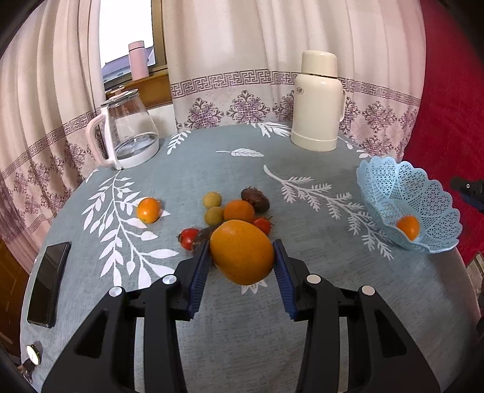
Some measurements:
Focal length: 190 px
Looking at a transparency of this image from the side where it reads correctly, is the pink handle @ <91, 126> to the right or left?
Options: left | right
left
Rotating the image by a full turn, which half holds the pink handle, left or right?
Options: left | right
left
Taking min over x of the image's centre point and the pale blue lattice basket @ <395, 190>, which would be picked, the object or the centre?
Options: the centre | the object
the centre
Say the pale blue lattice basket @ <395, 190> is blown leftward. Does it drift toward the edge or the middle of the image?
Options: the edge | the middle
the middle
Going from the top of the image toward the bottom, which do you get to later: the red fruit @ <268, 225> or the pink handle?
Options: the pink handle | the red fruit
the red fruit
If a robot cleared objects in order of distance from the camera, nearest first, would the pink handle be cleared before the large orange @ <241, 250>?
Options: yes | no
no
